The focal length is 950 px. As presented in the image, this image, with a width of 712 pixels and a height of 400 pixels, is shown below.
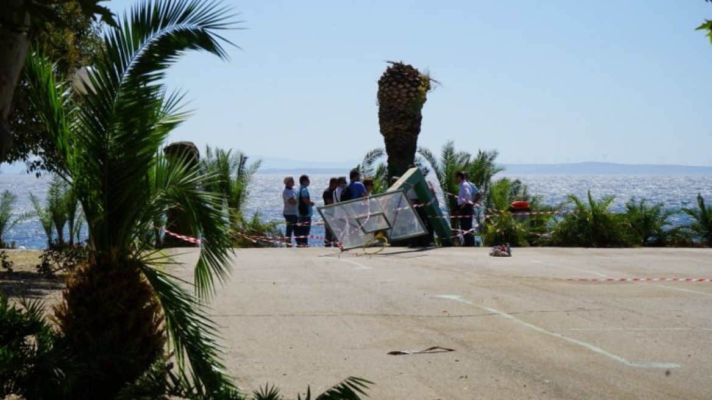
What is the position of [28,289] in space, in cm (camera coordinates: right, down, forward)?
(-462, 126, 1336)

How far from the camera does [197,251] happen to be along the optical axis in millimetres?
19781

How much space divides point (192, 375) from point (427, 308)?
556cm

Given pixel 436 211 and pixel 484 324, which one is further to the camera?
pixel 436 211

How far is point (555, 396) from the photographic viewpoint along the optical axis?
7430 mm

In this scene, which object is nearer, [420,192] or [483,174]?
[420,192]

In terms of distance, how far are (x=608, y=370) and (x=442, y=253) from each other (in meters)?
12.5

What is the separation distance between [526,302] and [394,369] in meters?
4.56

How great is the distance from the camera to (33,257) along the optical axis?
20.0 meters

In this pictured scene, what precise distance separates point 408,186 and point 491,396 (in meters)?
15.8

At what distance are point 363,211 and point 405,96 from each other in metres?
9.13

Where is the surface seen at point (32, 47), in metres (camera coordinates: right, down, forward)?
(-2.39, -1.12, 7.00)

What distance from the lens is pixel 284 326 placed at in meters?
10.6

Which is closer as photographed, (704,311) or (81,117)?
(81,117)

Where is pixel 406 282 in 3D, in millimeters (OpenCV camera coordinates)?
(796, 1292, 14812)

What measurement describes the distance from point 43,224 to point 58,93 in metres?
16.4

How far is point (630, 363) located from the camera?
8664 millimetres

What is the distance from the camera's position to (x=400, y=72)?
3034 cm

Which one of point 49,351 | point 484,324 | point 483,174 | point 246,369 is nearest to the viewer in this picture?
point 49,351

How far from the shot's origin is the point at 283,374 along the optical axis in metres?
8.15

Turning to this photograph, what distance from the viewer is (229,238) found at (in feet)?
24.2

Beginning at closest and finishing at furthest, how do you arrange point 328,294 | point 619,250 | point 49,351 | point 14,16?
point 14,16 < point 49,351 < point 328,294 < point 619,250

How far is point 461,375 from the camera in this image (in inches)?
320
